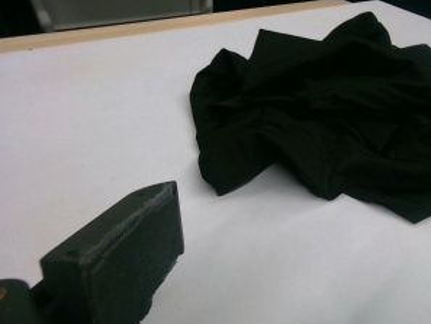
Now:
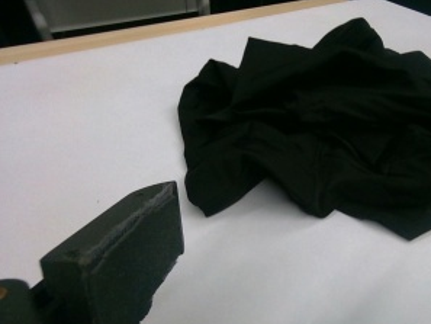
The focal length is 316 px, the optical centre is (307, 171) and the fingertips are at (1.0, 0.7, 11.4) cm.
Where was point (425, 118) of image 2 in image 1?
out of view
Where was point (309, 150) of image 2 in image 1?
[318, 136]
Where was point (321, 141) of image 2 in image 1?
[329, 129]
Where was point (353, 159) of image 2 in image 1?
[360, 145]
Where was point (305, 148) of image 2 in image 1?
[314, 134]
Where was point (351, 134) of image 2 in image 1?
[359, 122]
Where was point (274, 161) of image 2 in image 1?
[287, 142]
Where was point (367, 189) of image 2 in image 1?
[375, 173]
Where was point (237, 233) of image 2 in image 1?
[248, 212]
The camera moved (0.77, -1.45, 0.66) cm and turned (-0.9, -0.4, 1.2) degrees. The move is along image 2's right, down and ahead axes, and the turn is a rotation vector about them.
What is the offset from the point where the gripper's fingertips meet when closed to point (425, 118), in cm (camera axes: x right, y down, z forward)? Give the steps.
Match in image 1: out of view, so can't triangulate
Estimated depth ≈ 22.6 cm
Right of the camera = (x − centre x) × depth ÷ focal length = (425 − 307) × 22.6 ÷ 316 = 8.4 cm
Down from the camera = (y − centre y) × depth ÷ focal length = (118 − 171) × 22.6 ÷ 316 = -3.8 cm
Offset = (right, down, depth) − fingertips = (8.4, -3.8, 22.6) − (1.0, 0.7, 11.4) = (7.4, -4.5, 11.2) cm
Between the fingers? no
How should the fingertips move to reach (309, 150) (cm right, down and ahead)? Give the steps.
Match in image 1: (318, 136)
Lens distortion: small
With the camera's turn undone = (318, 136) rotated by (0.9, 0.4, -1.2) degrees = (319, 131)
Shift in y = 131 − 150 = -19 px
Pixels from centre = 131 − 171 = -40 px
Depth = (focal length × move down − pixels from centre × move ahead) ÷ shift = (316 × (-1.45) − (-40) × 0.66) ÷ (-19) = (-458.2 − (-26.4)) ÷ (-19) = -431.8 ÷ (-19) = 22.7 cm
Right of the camera = (x − centre x) × depth ÷ focal length = (309 − 307) × 22.7 ÷ 316 = 0.1 cm
Down from the camera = (y − centre y) × depth ÷ focal length = (150 − 171) × 22.7 ÷ 316 = -1.5 cm
Offset = (right, down, depth) − fingertips = (0.1, -1.5, 22.7) − (1.0, 0.7, 11.4) = (-0.9, -2.2, 11.3) cm
Between the fingers? no
